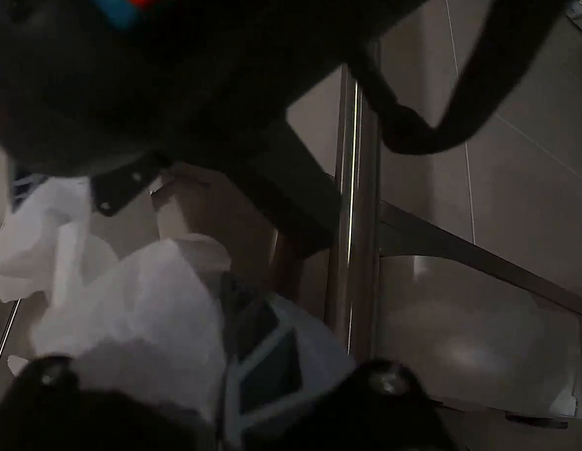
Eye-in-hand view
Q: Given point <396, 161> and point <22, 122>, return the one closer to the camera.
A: Point <22, 122>.
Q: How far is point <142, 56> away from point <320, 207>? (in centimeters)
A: 10 cm.
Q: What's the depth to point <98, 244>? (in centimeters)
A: 14 cm.
